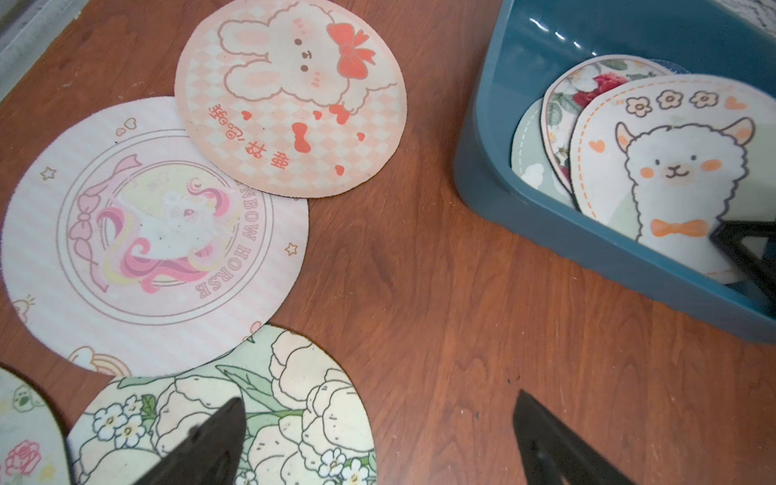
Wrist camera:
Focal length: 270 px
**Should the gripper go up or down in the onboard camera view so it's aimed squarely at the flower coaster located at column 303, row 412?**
Down.

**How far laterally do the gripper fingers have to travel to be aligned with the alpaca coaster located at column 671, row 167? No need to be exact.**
Right by 26 cm.

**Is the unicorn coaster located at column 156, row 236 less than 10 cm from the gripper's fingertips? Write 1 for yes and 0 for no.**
0

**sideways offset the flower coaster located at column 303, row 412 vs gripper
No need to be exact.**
Left by 5 cm.

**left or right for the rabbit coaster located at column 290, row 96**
Left.

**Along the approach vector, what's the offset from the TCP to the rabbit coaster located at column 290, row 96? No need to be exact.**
18 cm.

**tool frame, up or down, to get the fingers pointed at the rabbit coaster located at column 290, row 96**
Up.

